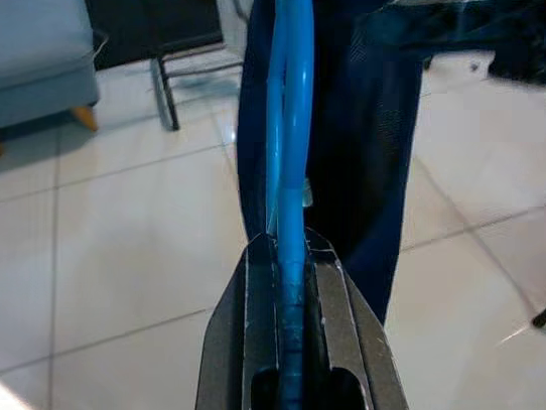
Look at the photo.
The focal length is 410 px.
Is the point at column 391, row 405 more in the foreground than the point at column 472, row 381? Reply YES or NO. YES
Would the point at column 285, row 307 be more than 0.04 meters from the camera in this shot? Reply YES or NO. YES
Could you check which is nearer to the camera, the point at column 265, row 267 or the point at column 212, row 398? the point at column 212, row 398
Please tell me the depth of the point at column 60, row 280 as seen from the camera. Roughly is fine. That's 1.02 meters.
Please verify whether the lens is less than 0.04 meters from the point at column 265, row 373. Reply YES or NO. NO
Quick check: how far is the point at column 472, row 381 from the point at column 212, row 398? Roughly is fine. About 1.00 meters, straight-line.
